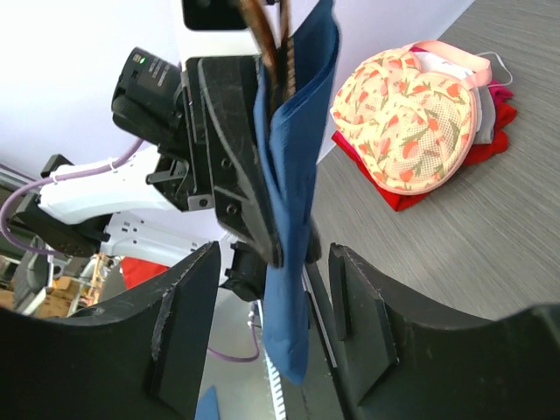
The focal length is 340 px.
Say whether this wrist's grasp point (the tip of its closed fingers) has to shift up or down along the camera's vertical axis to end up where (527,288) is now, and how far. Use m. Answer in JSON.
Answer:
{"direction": "down", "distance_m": 0.066}

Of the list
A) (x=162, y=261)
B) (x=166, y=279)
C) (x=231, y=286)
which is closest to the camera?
(x=166, y=279)

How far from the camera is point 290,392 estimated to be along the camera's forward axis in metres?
0.541

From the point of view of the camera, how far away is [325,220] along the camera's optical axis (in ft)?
2.188

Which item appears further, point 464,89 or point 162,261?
point 162,261

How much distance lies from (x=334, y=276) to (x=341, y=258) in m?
0.016

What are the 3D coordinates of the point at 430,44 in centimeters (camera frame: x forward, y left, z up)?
(56.6, -25.0, 27.6)

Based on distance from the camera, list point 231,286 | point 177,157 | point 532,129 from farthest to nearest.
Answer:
point 231,286 > point 532,129 > point 177,157

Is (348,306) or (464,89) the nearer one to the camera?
(348,306)

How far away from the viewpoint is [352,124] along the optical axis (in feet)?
1.995

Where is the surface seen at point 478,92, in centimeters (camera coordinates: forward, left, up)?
(44.9, -26.1, 15.5)

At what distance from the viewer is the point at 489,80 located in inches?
17.91

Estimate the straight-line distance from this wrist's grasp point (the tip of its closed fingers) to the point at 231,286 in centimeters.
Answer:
43.7

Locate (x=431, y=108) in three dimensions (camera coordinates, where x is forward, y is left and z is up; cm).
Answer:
(46.8, -20.7, 13.9)

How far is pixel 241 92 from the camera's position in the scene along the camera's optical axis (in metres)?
0.189

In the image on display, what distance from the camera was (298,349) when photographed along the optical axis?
0.616 ft

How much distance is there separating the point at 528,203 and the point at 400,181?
0.161 meters

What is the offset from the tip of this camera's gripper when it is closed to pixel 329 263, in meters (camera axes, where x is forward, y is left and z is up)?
(0.006, -0.025, -0.007)

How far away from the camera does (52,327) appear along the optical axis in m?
0.044

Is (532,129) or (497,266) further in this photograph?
(532,129)

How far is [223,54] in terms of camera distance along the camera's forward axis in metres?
0.192

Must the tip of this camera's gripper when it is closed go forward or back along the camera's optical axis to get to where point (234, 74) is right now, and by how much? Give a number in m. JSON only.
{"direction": "forward", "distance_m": 0.041}

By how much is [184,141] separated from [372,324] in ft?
0.827

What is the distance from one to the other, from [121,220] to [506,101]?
1.888 ft

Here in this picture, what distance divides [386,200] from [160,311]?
1.700 feet

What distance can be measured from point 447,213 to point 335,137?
317mm

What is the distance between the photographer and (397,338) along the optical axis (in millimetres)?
65
